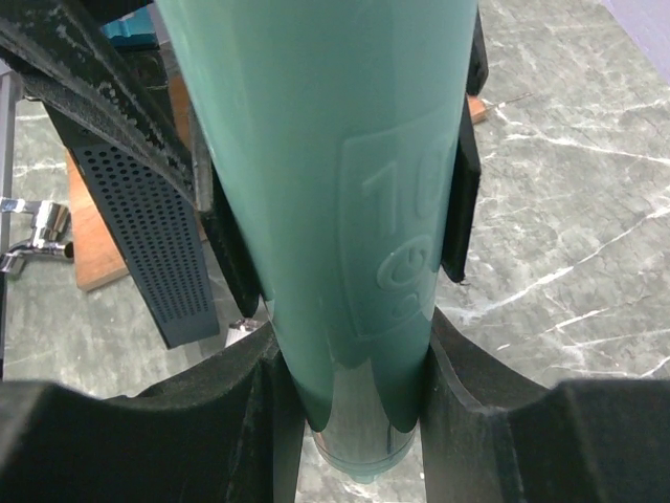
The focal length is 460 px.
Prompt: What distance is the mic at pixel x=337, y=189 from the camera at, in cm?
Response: 6 cm.

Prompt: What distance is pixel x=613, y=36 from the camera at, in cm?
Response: 44 cm.

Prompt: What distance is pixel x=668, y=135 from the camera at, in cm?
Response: 38 cm.

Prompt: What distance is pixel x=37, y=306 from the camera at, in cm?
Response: 50 cm.

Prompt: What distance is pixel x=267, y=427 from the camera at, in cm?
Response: 9 cm.

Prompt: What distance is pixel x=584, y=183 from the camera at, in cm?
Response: 39 cm.

